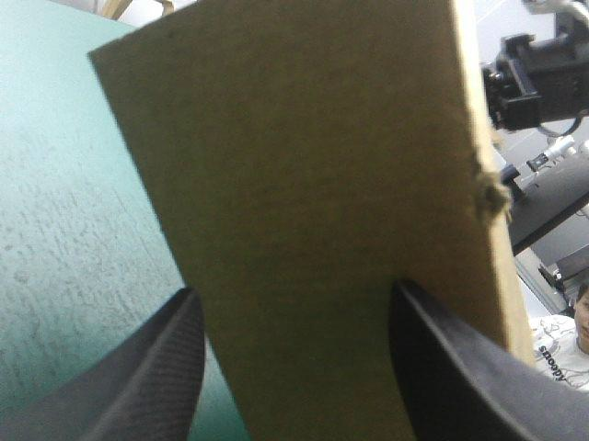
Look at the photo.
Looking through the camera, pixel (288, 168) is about 11.8 cm away.
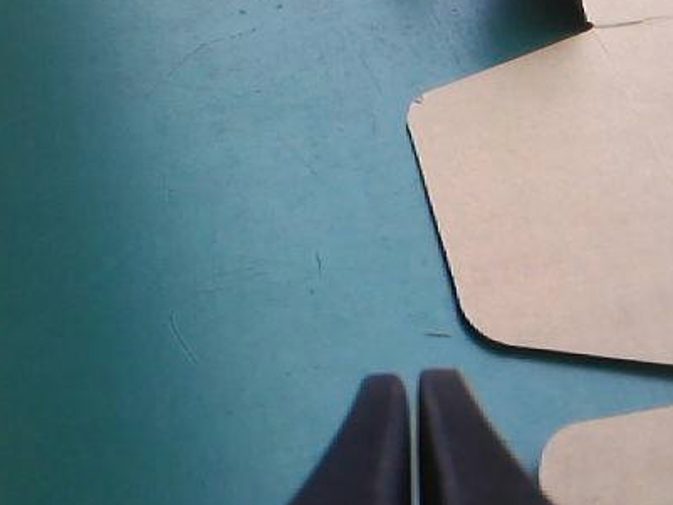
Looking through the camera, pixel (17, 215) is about 31.4 cm away.
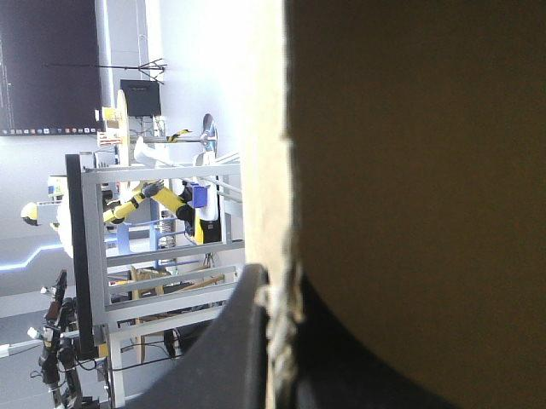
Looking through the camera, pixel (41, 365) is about 179.9 cm away.
